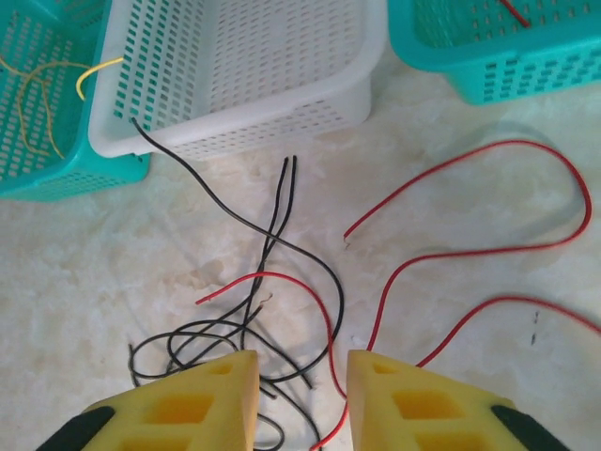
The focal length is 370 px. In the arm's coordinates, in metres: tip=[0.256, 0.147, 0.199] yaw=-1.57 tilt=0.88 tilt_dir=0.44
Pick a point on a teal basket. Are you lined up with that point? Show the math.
Teal basket: at (495, 60)
Going straight down, the gripper lands at: (425, 357)
Offset right in the picture ≈ 0.065 m
Offset up in the picture ≈ 0.144 m
Picture right, in the arm's axes = (cos(yaw), sin(yaw)) = (cos(-1.57), sin(-1.57)) = (0.001, -1.000)
Picture up, in the arm's axes = (-sin(yaw), cos(yaw)) = (1.000, 0.001)
Move = offset right × picture right + offset up × picture up = 0.065 × (0.001, -1.000) + 0.144 × (1.000, 0.001) = (0.144, -0.065) m
Goal = tip + move = (0.256, 0.147) + (0.144, -0.065) = (0.400, 0.082) m
Length of the move = √(0.144² + (-0.065)²) = 0.158 m
Lined up (within 0.02 m)? 0.158 ≥ 0.02, so no
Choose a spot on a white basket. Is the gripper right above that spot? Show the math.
White basket: at (222, 77)
Going straight down, the gripper lands at: (425, 357)
Offset right in the picture ≈ -0.186 m
Offset up in the picture ≈ 0.294 m
Picture right, in the arm's axes = (cos(yaw), sin(yaw)) = (cos(-1.57), sin(-1.57)) = (0.001, -1.000)
Picture up, in the arm's axes = (-sin(yaw), cos(yaw)) = (1.000, 0.001)
Move = offset right × picture right + offset up × picture up = -0.186 × (0.001, -1.000) + 0.294 × (1.000, 0.001) = (0.294, 0.186) m
Goal = tip + move = (0.256, 0.147) + (0.294, 0.186) = (0.550, 0.333) m
Length of the move = √(0.294² + 0.186²) = 0.348 m
Lined up (within 0.02 m)? 0.348 ≥ 0.02, so no
